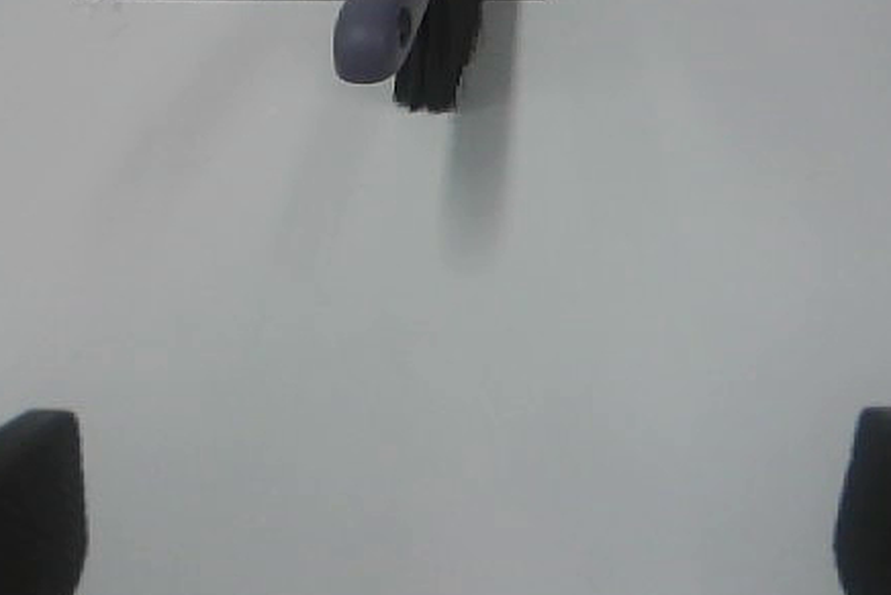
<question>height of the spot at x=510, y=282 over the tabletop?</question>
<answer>0.0 centimetres</answer>
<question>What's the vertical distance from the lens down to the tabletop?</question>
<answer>36.8 centimetres</answer>
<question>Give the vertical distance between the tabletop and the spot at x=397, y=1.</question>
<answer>13.6 centimetres</answer>
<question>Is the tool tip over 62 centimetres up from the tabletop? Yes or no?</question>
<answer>no</answer>
